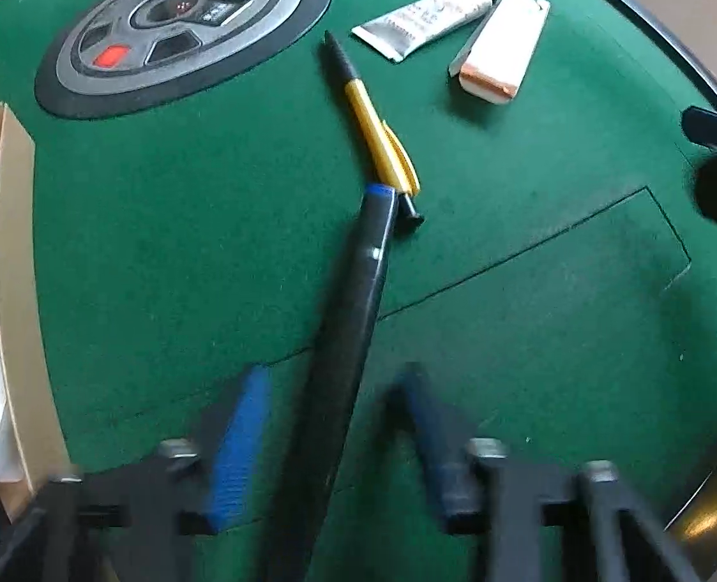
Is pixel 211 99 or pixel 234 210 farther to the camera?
pixel 211 99

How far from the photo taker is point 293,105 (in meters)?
0.170

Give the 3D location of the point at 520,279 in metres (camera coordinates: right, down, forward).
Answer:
(0.064, -0.004, 0.145)

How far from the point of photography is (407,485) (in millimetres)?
119

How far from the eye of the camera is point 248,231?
0.147 metres

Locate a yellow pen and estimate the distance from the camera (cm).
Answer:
(375, 128), 15.6 cm

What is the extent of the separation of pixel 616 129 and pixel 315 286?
196 mm

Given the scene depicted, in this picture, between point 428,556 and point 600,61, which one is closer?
point 428,556

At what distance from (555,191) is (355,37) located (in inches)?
5.50

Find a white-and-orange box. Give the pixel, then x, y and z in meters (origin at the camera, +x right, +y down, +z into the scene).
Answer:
(503,42), at (0.081, -0.133, 0.171)

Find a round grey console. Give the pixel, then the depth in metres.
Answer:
[186, 27], 0.192 metres

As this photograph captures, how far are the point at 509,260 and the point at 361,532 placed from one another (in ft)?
0.376

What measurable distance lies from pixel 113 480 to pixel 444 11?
0.865ft

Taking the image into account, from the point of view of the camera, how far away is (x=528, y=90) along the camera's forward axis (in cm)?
18.4

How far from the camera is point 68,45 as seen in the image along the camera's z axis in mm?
193

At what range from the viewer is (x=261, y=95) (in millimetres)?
172

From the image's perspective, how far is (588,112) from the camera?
183mm

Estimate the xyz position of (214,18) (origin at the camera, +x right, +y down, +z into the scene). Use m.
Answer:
(-0.091, -0.176, 0.196)

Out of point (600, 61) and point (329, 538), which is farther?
point (600, 61)

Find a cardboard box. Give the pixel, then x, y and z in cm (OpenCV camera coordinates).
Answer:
(17, 249), at (-14.4, -1.5, 11.9)

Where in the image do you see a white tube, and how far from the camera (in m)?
(430, 16), 0.187 m

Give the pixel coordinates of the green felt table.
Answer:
(181, 237)

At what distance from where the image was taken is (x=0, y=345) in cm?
8.6
